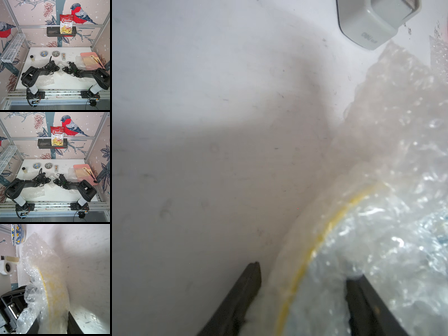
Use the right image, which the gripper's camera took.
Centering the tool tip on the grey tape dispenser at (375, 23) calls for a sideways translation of 0.055 m right.
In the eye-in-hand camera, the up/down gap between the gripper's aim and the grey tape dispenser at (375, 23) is 0.112 m up.
